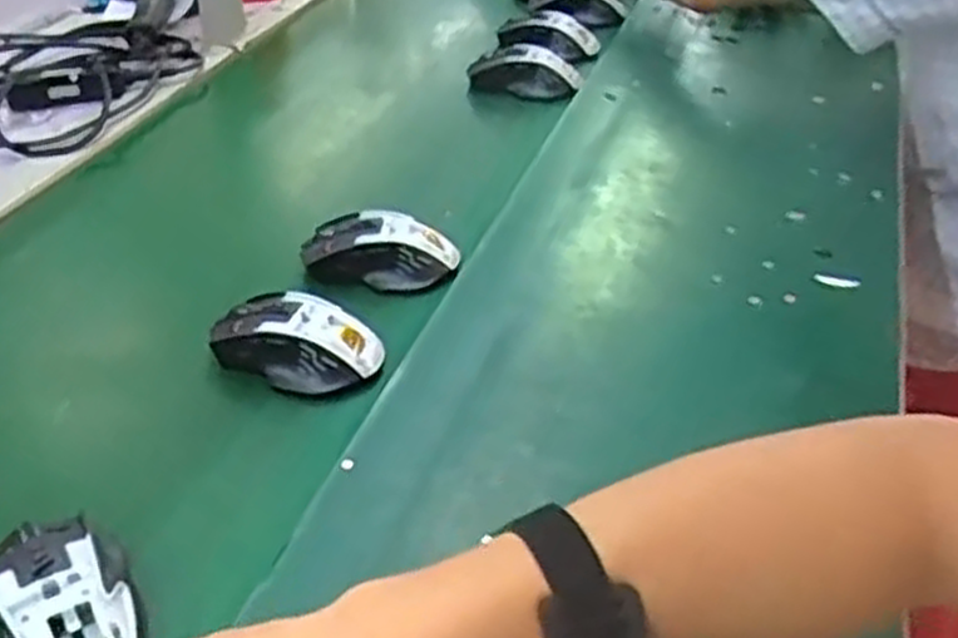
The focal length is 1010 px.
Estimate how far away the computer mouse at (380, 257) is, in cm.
75.9
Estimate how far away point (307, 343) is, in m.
0.644
